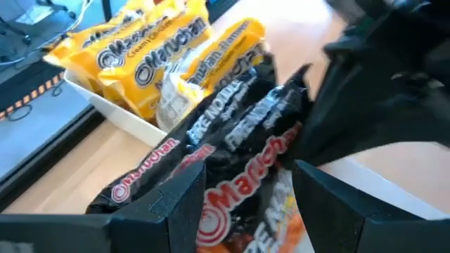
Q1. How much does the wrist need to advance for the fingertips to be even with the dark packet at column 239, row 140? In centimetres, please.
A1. Approx. 1.7 cm

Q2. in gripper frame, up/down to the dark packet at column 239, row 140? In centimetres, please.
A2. 0.7 cm up

